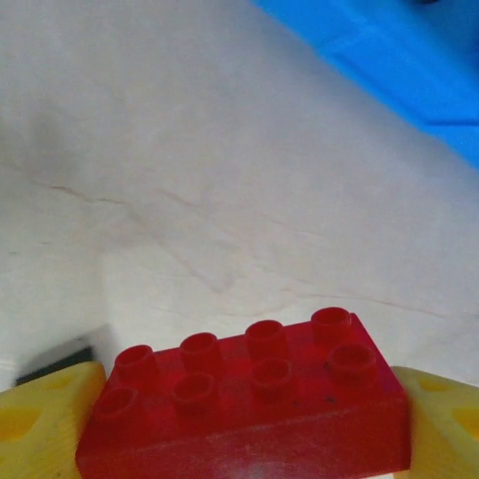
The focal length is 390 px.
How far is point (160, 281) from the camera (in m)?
0.172
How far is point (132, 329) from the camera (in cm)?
17.2
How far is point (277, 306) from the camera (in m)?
0.203
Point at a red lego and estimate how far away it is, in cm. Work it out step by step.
Location: (299, 401)
Edges: (102, 393), (404, 393)
Apparent size = 404 - 102 = 302 px
True size ≈ 6.0 cm
Depth = focal length × true size / apparent size = 390 × 6.0 / 302 = 7.7 cm
